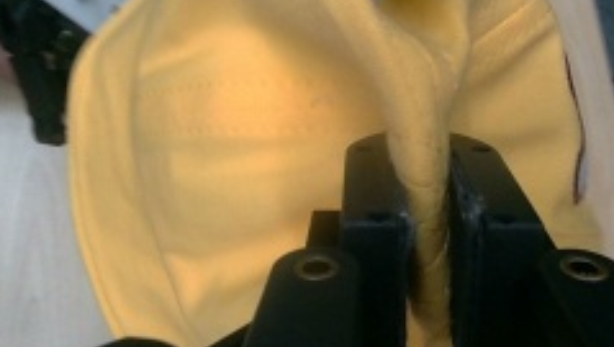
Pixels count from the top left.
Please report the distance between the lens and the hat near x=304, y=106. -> About 14.6cm.
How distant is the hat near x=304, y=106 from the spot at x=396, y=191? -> About 6.2cm.
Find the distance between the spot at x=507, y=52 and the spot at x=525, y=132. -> About 2.3cm.
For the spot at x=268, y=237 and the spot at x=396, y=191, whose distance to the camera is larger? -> The spot at x=268, y=237.
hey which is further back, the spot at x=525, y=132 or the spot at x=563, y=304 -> The spot at x=525, y=132.
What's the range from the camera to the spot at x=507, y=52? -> About 14.1cm.
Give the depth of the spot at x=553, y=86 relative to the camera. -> About 14.9cm.
